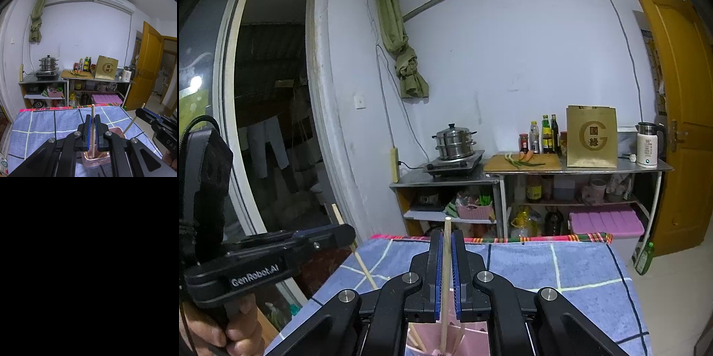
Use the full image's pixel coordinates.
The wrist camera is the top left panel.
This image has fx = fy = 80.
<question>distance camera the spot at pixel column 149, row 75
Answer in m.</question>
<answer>The camera is 1.42 m from the spot at pixel column 149, row 75.</answer>
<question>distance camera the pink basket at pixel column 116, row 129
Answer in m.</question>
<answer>The camera is 0.28 m from the pink basket at pixel column 116, row 129.</answer>
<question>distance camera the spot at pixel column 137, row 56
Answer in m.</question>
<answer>The camera is 1.28 m from the spot at pixel column 137, row 56.</answer>
